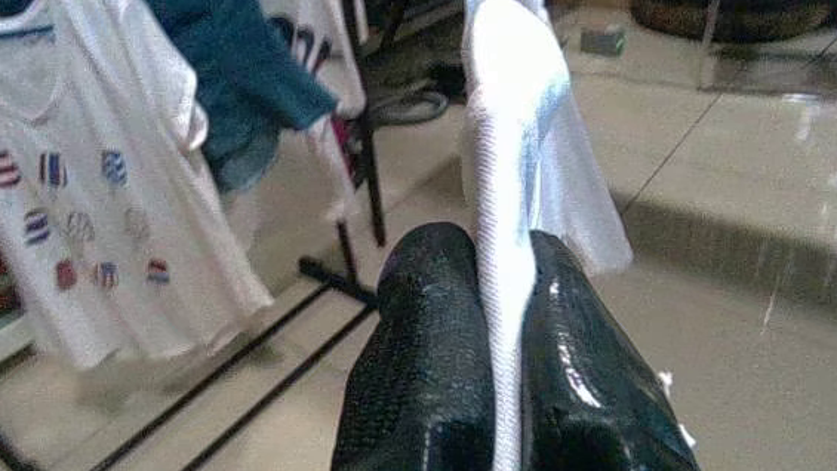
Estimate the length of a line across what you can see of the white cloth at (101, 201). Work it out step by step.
Real span ≈ 54.7 cm
Endpoints: (34, 1), (154, 358)
Span in pixels = √((154 - 34)² + (358 - 1)²) = 377 px
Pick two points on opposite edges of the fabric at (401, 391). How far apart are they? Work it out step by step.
Real span ≈ 1.6 cm
Endpoints: (349, 383), (492, 407)
Span in pixels = √((492 - 349)² + (407 - 383)²) = 145 px
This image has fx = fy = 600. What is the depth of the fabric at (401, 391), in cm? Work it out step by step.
Depth = focal length · real span / span in pixels = 600 · 1.6 / 145 = 6.6 cm
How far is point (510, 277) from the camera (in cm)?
7.7
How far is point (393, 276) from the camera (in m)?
0.073
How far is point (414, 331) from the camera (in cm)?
6.4
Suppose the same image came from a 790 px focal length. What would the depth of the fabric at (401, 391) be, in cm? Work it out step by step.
Depth = focal length · real span / span in pixels = 790 · 1.6 / 145 = 8.7 cm
